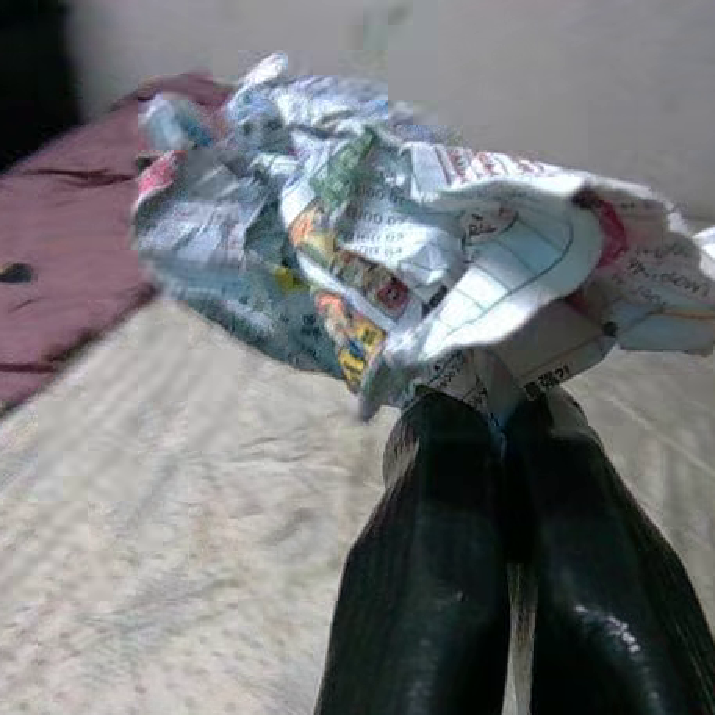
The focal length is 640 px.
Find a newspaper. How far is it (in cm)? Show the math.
Position in the image: (395, 258)
Endpoints: (367, 417), (471, 148)
Size in pixels = sqrt((471 - 367)^2 + (417 - 148)^2) = 288 px
Physical size ≈ 4.2 cm
Distance = focal length * physical size / size in pixels = 640 * 4.2 / 288 = 9.3 cm
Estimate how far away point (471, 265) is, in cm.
7.8
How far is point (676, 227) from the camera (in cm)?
6.9
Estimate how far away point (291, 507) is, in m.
0.591
